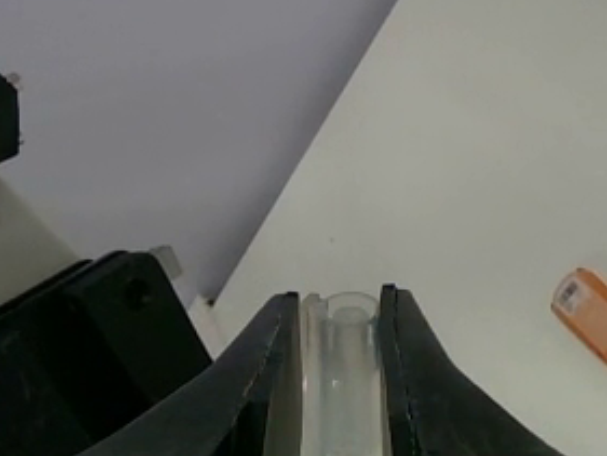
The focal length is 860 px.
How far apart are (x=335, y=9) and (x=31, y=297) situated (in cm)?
53.1

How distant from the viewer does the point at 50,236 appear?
0.737 feet

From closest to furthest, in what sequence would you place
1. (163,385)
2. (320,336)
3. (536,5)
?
(320,336) → (163,385) → (536,5)

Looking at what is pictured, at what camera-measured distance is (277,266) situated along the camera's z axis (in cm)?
68.0

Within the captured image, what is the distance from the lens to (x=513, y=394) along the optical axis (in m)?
0.43

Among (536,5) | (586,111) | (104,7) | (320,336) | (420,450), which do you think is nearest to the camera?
(420,450)

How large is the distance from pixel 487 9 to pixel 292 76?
195mm

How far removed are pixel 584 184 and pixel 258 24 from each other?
1.098 feet

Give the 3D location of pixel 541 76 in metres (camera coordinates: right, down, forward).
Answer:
(0.143, -0.091, 0.500)

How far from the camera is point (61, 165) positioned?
2.243ft

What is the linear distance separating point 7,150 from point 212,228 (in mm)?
546

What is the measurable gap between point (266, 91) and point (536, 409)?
0.39 m

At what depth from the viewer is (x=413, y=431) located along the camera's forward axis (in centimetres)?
8.7

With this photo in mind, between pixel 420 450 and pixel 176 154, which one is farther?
pixel 176 154

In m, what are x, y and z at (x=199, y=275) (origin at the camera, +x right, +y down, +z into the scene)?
(-0.090, 0.041, 0.767)

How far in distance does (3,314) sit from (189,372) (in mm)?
46

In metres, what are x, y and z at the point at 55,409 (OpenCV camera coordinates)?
(-0.054, 0.040, 0.193)

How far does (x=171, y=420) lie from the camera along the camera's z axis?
9.3cm

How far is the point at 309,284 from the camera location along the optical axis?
2.077 feet

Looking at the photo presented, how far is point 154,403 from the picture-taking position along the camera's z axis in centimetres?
20.3

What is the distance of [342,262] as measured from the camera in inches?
23.89

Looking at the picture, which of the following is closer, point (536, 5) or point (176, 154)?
point (536, 5)

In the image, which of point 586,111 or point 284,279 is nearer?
point 586,111
